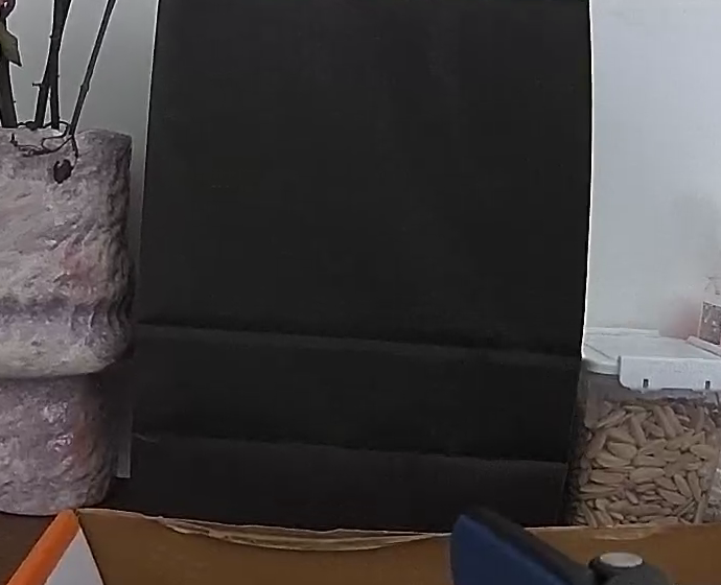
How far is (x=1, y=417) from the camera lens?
0.440 meters

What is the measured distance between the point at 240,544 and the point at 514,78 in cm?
28.5

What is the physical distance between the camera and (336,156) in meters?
0.433

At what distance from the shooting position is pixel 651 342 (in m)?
0.509

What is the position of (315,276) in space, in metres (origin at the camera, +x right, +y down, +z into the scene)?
(-0.025, -0.009, 0.436)

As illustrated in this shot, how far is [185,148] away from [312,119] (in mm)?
74

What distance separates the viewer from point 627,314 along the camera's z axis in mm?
553

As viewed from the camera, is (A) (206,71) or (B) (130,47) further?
(B) (130,47)

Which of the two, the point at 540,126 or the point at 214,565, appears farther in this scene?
the point at 540,126

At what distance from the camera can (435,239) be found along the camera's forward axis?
43.3cm

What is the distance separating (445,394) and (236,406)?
0.119 meters

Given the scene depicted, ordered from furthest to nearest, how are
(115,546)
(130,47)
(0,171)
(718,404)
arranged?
(130,47) → (718,404) → (0,171) → (115,546)

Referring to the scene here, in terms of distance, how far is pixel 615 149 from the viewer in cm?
54.0

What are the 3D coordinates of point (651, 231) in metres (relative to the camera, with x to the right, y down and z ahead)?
(0.216, -0.045, 0.546)

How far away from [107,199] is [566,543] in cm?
32.1

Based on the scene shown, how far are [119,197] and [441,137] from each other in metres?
0.198

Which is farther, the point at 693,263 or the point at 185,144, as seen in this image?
the point at 693,263

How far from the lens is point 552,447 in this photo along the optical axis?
0.438 meters

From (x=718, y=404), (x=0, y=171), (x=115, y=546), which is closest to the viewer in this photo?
(x=115, y=546)

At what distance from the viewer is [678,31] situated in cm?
53.1

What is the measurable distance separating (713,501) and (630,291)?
168 mm

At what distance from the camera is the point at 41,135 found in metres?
0.413

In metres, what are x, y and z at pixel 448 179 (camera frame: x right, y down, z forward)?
(0.050, -0.062, 0.431)
